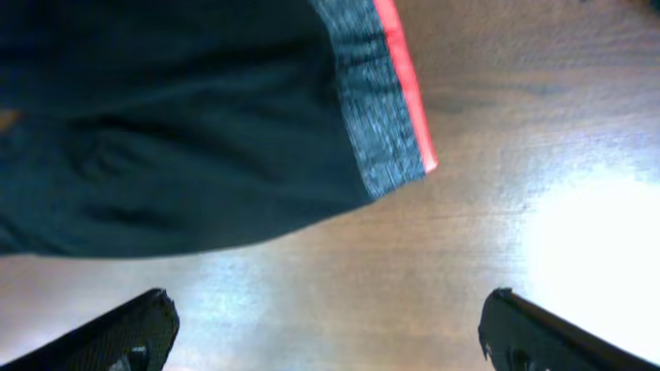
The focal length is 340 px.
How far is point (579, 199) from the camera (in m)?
0.207
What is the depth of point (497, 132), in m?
0.207
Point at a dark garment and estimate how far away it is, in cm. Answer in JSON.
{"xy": [217, 128], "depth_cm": 24.8}
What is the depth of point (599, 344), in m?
0.062
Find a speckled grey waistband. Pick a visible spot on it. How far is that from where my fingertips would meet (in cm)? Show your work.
Where the fingertips would meet: pixel (326, 307), depth ≈ 9.5 cm
Speckled grey waistband: pixel (374, 107), depth ≈ 19.3 cm
Forward = object depth - fingertip depth = 19.3 - 9.5 = 9.8 cm
Right of the fingertips ≈ 2.8 cm
Down from the fingertips ≈ -7.9 cm
Distance = sqrt(forward^2 + right^2 + down^2) = sqrt(9.8^2 + 2.8^2 + (-7.9)^2) = 12.9 cm
